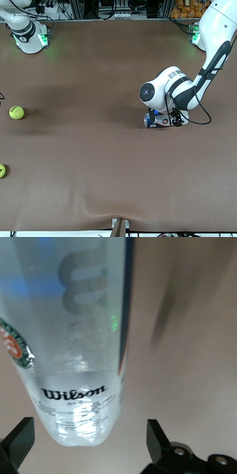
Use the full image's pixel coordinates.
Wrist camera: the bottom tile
how far left right up down to get on the can at (77, 336)
=> left 0mm; up 78mm
